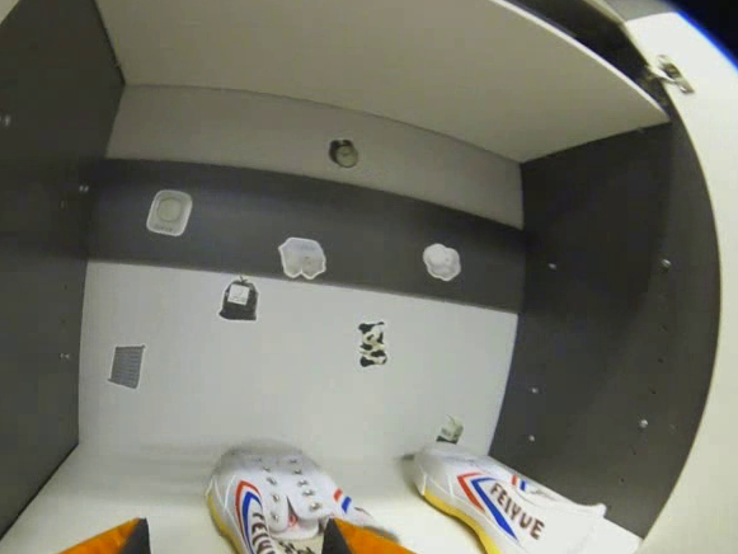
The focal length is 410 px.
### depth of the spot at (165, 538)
The depth is 187mm.

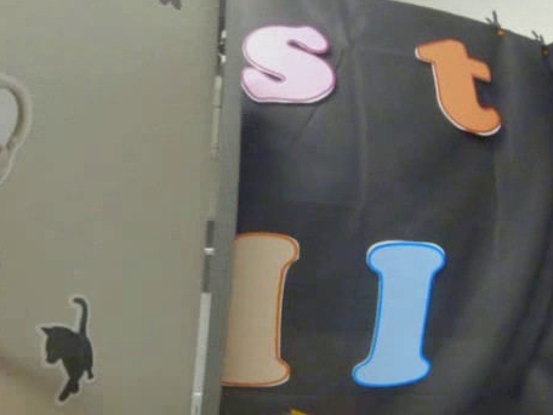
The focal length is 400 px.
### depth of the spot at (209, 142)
The depth is 307mm.

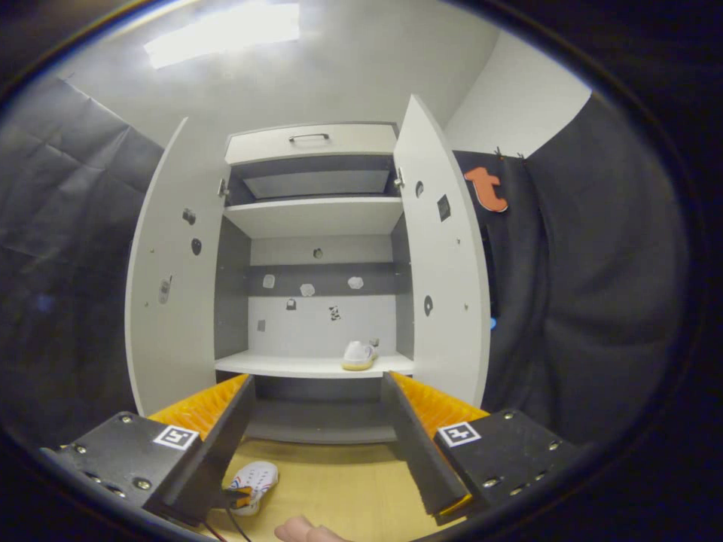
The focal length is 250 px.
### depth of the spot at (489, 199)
The depth is 1023mm.

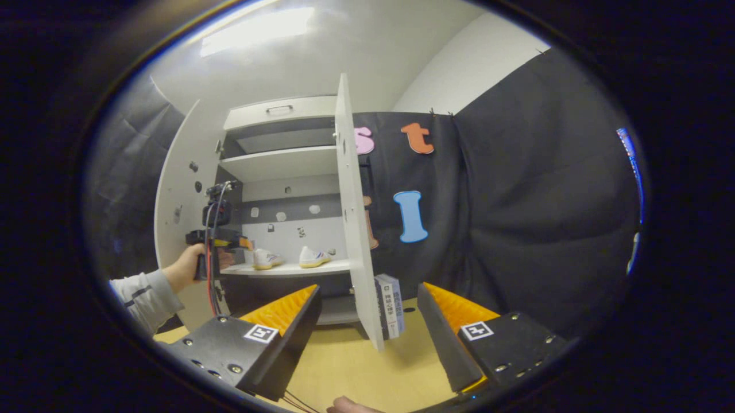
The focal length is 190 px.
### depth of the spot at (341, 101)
The depth is 422mm.

